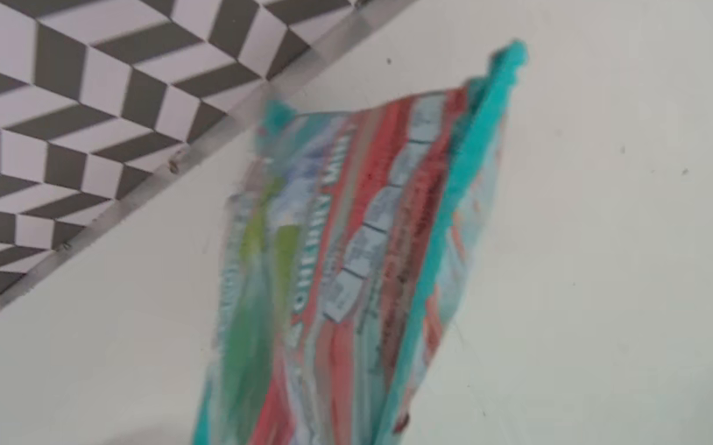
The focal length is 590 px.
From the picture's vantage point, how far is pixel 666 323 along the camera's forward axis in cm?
18.3

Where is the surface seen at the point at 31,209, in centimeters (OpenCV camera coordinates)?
(-15.3, -0.5, 26.8)

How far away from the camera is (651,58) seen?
0.644 feet

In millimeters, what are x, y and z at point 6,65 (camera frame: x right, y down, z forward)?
(-119, -50, 190)

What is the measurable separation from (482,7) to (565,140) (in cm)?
6.0

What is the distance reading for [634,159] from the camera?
193 mm

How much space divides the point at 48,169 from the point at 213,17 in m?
0.100

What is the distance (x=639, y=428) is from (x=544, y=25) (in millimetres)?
127

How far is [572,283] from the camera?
0.639 feet

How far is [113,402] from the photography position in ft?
0.881

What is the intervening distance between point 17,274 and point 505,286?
0.261 metres

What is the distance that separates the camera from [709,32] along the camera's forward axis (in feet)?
0.625

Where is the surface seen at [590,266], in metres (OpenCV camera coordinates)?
(0.074, 0.013, 0.193)

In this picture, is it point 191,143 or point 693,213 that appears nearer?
point 693,213

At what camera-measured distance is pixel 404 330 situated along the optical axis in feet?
0.306

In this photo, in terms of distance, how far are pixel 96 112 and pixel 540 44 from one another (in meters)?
0.173

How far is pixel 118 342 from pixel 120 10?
147mm

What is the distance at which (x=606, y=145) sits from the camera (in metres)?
0.197

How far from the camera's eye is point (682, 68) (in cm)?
19.2
